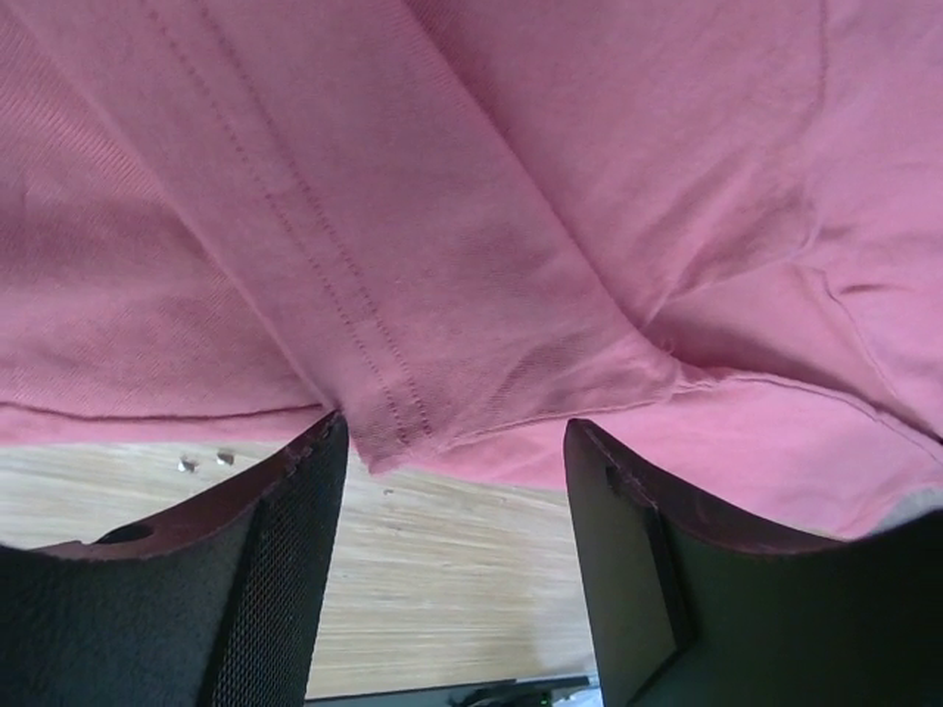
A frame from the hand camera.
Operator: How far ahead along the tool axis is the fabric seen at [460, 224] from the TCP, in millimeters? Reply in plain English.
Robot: The remaining forward travel before the fingers are even with the fabric seen at [460, 224] is 20 millimeters.
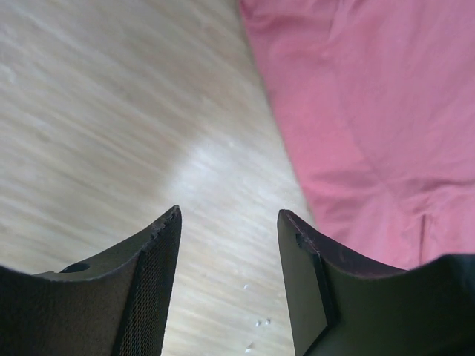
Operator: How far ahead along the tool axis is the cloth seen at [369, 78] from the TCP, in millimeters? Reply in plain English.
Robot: The remaining forward travel before the fingers are even with the cloth seen at [369, 78] is 128 millimeters.
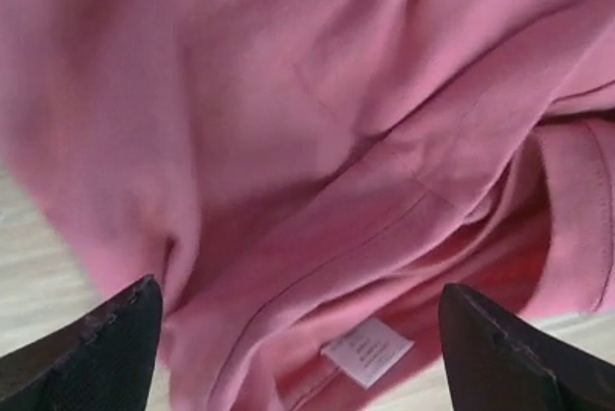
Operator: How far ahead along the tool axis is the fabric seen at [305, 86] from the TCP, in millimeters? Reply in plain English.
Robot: The remaining forward travel before the fingers are even with the fabric seen at [305, 86] is 66 millimeters.
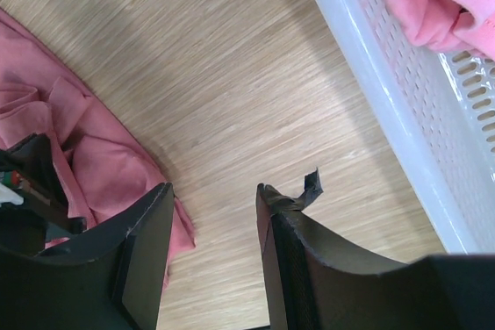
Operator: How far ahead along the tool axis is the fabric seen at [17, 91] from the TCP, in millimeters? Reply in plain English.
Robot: The remaining forward travel before the fingers are even with the fabric seen at [17, 91] is 164 millimeters.
